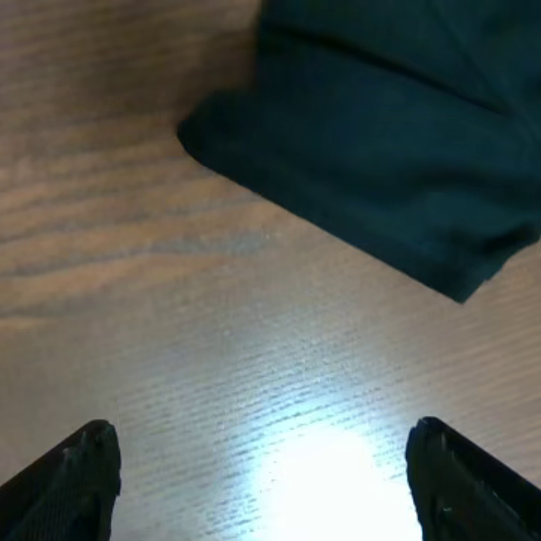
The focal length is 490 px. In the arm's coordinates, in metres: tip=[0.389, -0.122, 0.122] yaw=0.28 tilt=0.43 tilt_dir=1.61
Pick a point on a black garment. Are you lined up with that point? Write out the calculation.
Black garment: at (457, 126)
Where the gripper would land: (233, 332)
Gap right in the picture ~ 0.104 m
Gap up in the picture ~ 0.096 m
Picture right, in the arm's axes = (cos(yaw), sin(yaw)) = (cos(0.28), sin(0.28)) = (0.961, 0.276)
Picture up, in the arm's axes = (-sin(yaw), cos(yaw)) = (-0.276, 0.961)
Move = gap right * picture right + gap up * picture up = 0.104 * (0.961, 0.276) + 0.096 * (-0.276, 0.961) = (0.073, 0.121) m
Goal = tip + move = (0.389, -0.122) + (0.073, 0.121) = (0.462, -0.001) m
Length of the move = sqrt(0.073**2 + 0.121**2) = 0.141 m
Lined up (within 0.02 m)? 0.141 >= 0.02, so no
